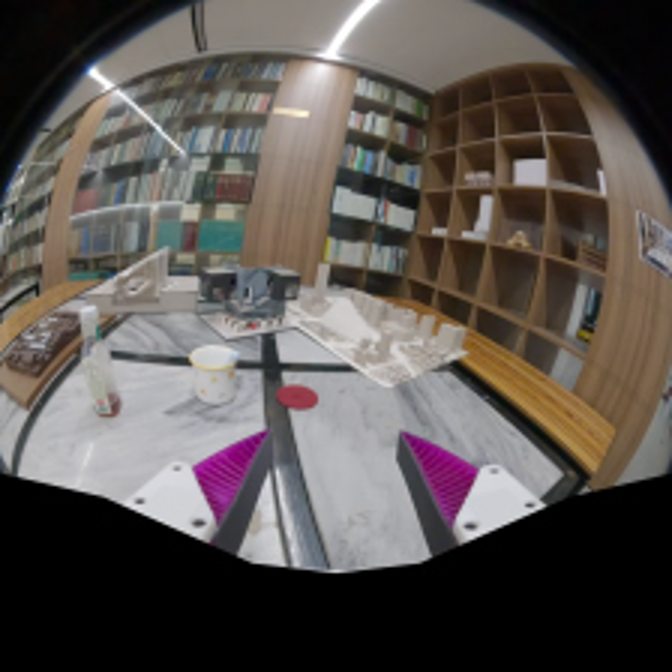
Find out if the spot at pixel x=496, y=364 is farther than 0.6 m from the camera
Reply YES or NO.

YES

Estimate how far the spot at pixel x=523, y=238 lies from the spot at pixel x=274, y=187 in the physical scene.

2.10 m

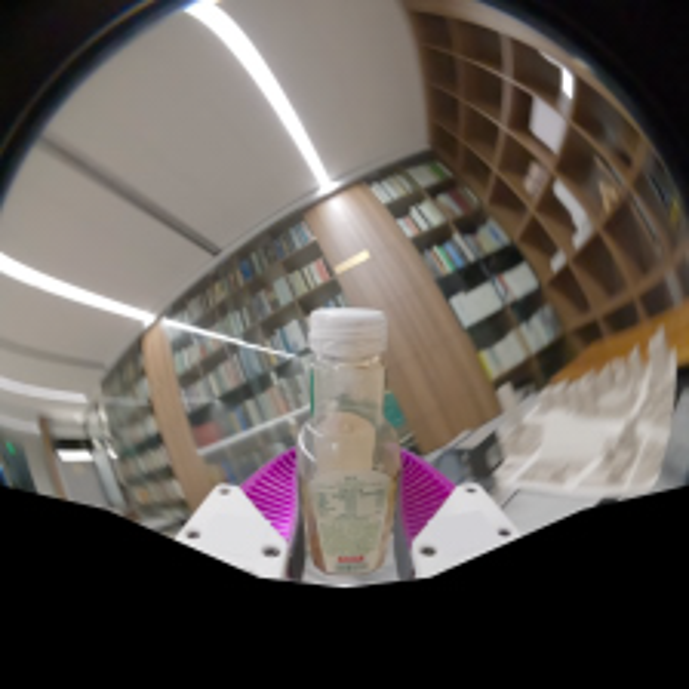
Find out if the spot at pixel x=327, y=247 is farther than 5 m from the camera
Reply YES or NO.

NO

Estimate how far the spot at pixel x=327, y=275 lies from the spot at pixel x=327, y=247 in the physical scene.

0.30 m

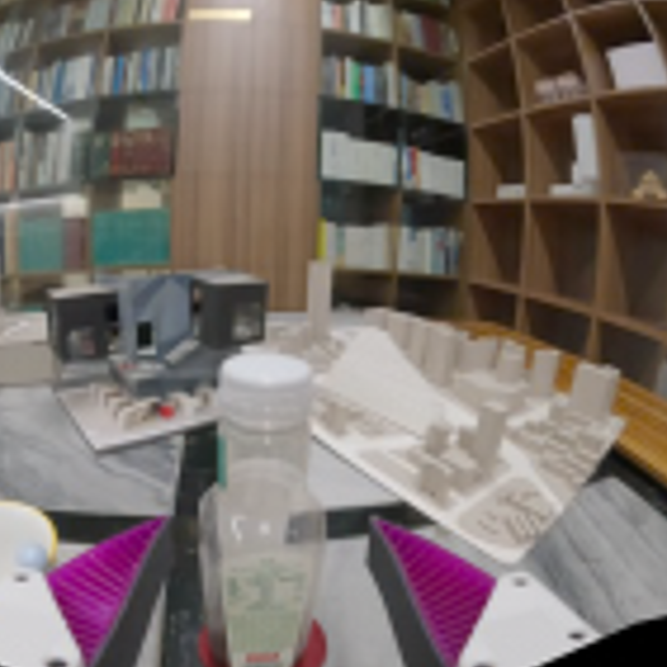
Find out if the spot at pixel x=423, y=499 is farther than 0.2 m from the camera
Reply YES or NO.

YES

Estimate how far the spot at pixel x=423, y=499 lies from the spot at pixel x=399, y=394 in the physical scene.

0.24 m

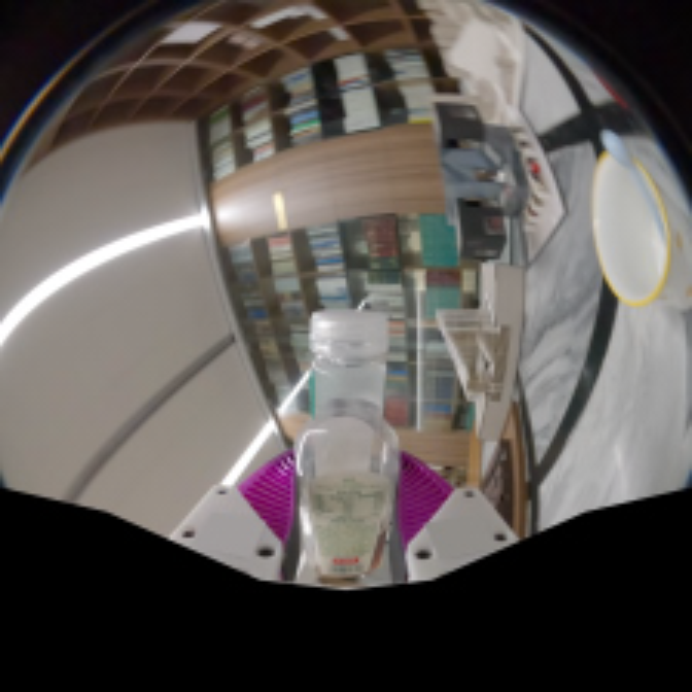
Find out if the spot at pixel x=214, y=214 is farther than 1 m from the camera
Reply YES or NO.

YES

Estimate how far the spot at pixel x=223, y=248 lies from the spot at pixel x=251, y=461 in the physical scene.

2.85 m

